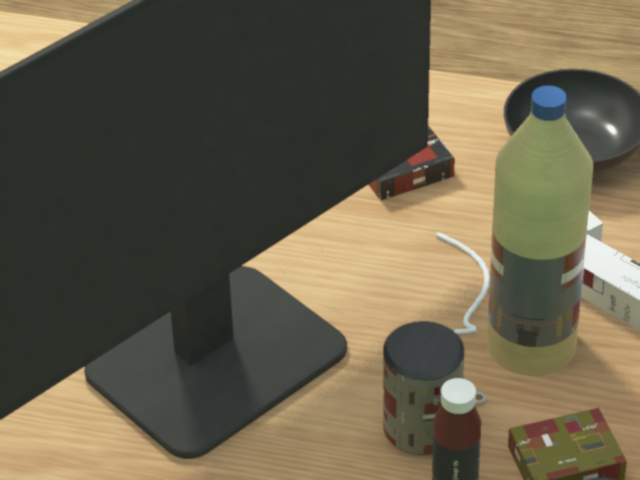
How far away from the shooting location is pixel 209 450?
1.914 metres

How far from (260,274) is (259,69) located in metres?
0.324

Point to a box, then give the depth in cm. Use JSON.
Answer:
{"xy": [567, 448], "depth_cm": 187.7}

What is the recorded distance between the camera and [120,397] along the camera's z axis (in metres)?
1.958

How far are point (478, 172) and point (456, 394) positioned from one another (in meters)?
0.468

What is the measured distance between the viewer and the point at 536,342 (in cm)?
194.9

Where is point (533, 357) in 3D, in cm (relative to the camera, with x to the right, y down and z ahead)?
(20.4, 11.3, 196.4)

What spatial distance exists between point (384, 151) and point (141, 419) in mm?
355

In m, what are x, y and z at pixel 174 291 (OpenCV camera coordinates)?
(-0.134, 0.047, 1.889)

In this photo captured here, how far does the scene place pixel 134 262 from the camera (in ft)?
5.990

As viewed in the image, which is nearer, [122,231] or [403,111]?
[122,231]

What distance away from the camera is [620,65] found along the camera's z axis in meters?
3.401

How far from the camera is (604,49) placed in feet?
11.263

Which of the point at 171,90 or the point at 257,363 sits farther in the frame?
the point at 257,363

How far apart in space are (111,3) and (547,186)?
1860mm

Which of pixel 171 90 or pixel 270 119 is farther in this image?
pixel 270 119

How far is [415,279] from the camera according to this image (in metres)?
2.082

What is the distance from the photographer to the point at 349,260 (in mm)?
2105

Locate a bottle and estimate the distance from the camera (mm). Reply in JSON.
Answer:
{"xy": [456, 433], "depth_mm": 1797}
